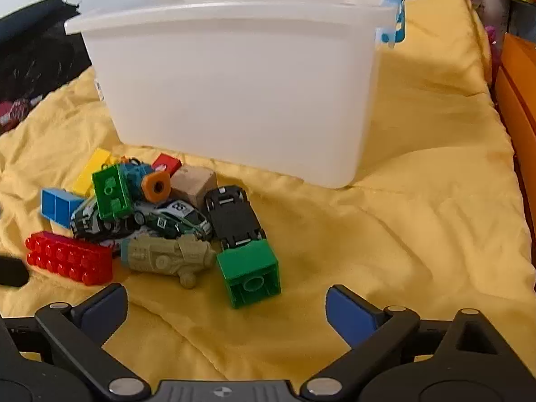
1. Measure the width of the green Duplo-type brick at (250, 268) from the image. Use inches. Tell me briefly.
Approximately 1.2 inches.
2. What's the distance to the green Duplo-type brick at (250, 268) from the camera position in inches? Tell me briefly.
I'd estimate 7.2 inches.
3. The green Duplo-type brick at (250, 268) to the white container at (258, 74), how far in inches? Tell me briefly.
I'd say 4.9 inches.
